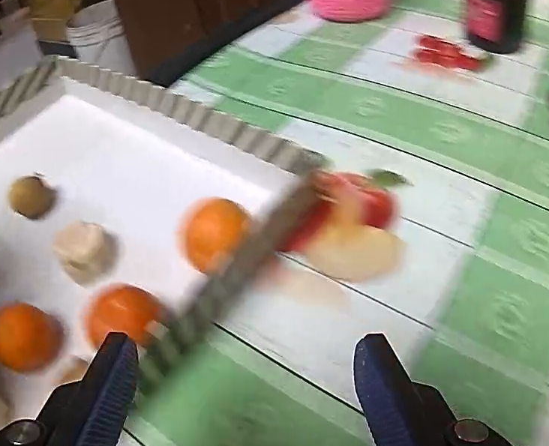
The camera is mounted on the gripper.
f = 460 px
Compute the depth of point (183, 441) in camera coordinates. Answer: It's 16.0 cm away.
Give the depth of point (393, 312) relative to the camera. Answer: About 18.9 cm from the camera.
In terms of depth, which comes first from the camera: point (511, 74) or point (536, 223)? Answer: Point (536, 223) is nearer.
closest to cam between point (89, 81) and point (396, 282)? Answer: I'd say point (396, 282).
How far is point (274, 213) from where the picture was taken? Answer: Its depth is about 19.3 cm.
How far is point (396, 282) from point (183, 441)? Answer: Somewhere around 11.2 cm.
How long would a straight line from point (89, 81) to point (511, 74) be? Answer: I get 30.4 cm.
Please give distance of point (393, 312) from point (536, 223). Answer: Just about 9.4 cm.
